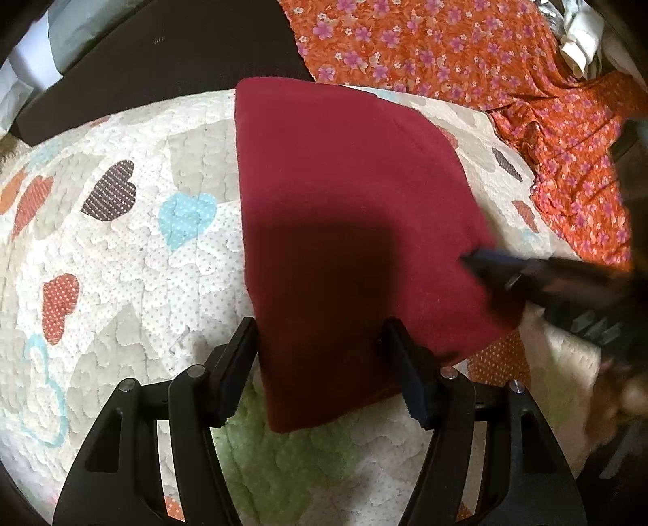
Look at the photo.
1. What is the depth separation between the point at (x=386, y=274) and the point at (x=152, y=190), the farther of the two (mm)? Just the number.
49
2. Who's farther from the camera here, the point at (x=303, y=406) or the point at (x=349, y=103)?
point at (x=349, y=103)
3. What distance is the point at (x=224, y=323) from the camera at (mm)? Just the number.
138
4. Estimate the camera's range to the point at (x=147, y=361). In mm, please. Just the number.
116
